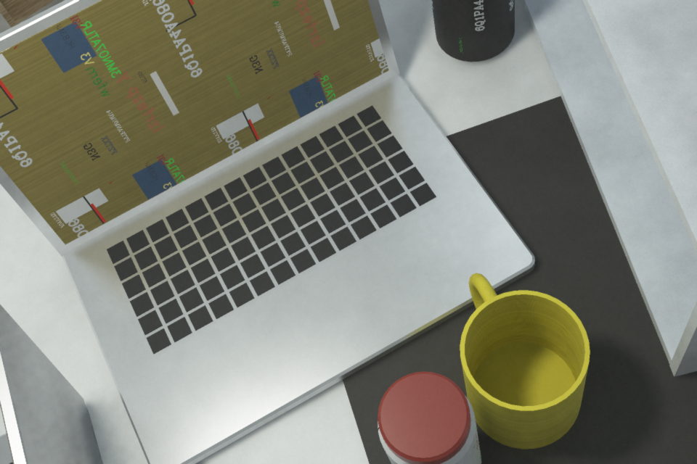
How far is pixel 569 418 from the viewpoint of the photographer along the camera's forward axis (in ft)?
2.099

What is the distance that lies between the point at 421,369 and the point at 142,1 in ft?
1.133

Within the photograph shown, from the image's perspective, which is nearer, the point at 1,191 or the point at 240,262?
the point at 240,262

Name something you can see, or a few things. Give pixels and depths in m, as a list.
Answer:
- laptop (239, 201): 0.792 m
- mug (523, 365): 0.694 m

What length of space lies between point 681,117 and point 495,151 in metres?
0.220

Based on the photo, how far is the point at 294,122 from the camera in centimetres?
81.3

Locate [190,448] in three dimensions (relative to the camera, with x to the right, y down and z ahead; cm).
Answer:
(-12.0, 16.4, 69.8)

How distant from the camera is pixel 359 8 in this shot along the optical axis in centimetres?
76.3

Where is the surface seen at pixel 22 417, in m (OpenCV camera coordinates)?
(-0.190, 0.108, 0.538)

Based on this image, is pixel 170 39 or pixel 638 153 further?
pixel 638 153

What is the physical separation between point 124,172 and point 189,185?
6.3cm

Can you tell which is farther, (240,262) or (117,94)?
(240,262)

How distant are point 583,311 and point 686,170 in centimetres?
17.5

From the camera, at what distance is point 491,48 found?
818 millimetres

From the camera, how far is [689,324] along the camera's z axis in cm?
60.3

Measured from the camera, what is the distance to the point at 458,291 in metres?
0.721

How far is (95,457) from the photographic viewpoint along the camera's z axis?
0.697m

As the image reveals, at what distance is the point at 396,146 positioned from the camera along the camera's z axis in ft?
2.599
